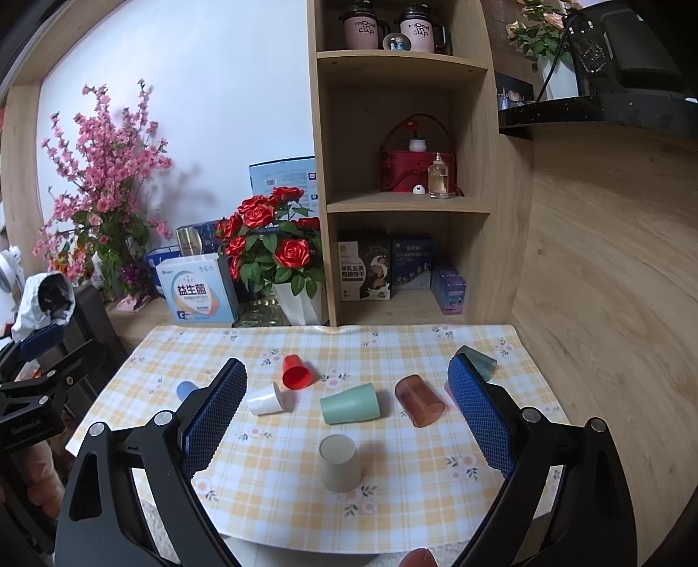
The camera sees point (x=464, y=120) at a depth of 62.0cm.
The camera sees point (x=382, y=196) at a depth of 68.6cm.
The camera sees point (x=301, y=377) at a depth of 59.6cm.
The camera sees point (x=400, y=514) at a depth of 30.7cm.
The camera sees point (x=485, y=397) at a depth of 7.9cm.
